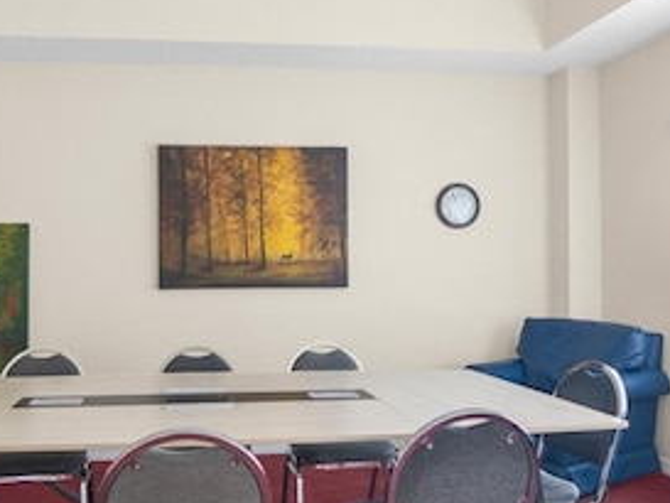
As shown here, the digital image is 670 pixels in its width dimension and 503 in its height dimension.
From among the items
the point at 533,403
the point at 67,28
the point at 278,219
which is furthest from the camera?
the point at 278,219

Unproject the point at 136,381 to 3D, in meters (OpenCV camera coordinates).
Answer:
(-0.92, 0.60, 3.05)

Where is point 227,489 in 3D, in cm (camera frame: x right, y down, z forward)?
(-29, 62, 177)

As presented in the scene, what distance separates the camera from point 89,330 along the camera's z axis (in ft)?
15.4

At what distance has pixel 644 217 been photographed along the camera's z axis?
5.07m

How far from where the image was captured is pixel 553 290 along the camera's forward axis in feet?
18.1

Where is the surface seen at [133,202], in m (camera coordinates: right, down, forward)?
(-1.45, -0.35, 4.79)

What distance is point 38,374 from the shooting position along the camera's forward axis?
3.37 meters

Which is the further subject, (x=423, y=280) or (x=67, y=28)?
(x=423, y=280)

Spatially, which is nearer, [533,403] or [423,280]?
[533,403]

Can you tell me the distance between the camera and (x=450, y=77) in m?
5.43

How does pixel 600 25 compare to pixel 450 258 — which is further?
pixel 450 258

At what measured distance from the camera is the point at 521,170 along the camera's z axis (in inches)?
219

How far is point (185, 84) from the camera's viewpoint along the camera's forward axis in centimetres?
489

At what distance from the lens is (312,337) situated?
5089 millimetres

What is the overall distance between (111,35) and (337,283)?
7.56 ft

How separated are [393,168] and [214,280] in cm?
158

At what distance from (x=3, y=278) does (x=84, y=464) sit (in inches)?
80.5

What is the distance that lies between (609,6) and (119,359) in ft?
12.5

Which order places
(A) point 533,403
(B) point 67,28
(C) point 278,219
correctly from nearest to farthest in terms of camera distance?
(A) point 533,403 < (B) point 67,28 < (C) point 278,219

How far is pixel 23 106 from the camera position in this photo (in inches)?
181

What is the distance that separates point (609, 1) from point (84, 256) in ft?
12.1

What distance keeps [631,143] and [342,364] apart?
285 cm
